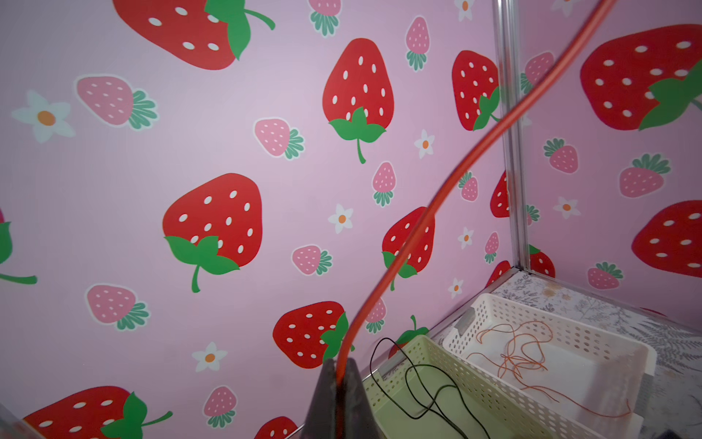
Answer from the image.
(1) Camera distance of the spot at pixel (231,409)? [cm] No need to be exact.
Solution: Approx. 55 cm.
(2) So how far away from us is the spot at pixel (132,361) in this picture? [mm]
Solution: Approx. 451 mm.
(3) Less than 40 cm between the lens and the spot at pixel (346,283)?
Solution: No.
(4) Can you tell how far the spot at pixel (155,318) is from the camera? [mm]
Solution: Approx. 453 mm.
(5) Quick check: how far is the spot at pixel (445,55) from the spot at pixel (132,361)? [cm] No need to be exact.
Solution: Approx. 89 cm.
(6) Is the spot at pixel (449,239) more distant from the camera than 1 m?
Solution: No.
